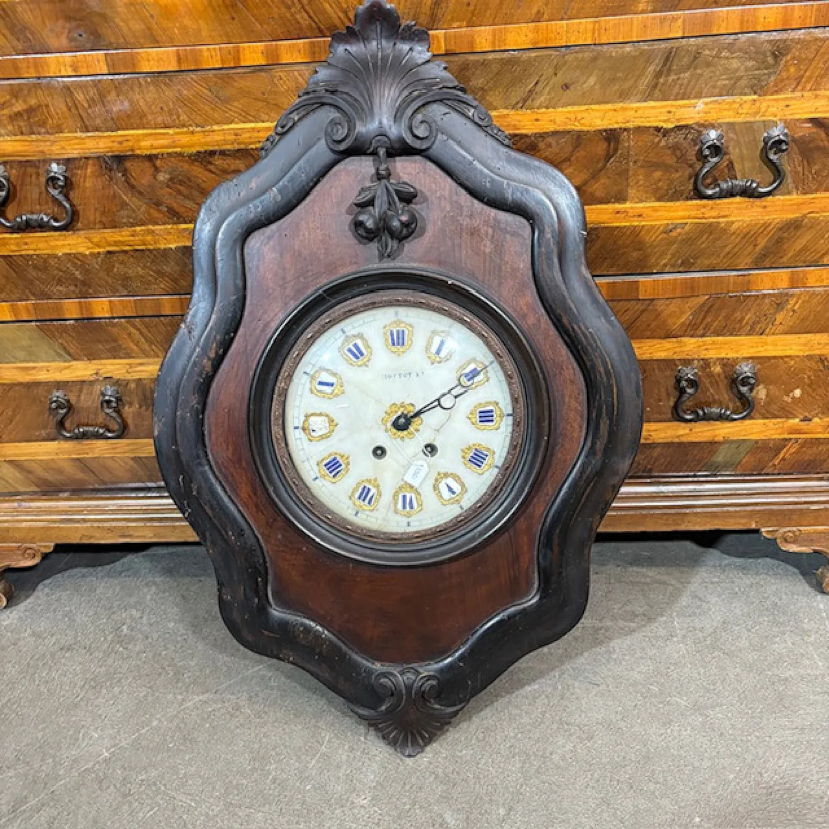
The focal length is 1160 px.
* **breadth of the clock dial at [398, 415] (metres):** 0.248
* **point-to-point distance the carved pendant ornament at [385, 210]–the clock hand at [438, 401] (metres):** 0.193
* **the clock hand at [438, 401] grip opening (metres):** 0.015
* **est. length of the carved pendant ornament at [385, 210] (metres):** 0.107
